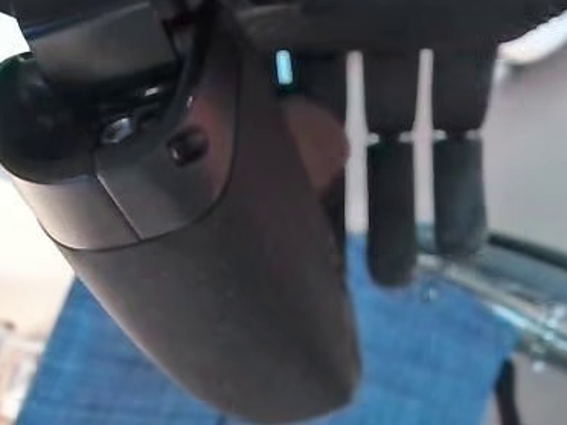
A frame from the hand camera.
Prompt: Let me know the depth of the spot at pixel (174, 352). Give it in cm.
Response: Looking through the camera, the spot at pixel (174, 352) is about 8.5 cm away.

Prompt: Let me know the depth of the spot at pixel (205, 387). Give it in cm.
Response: Looking through the camera, the spot at pixel (205, 387) is about 9.1 cm away.

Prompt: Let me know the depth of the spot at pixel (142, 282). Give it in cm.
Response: Looking through the camera, the spot at pixel (142, 282) is about 7.4 cm away.

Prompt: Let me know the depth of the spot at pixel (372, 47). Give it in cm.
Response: Looking through the camera, the spot at pixel (372, 47) is about 7.3 cm away.

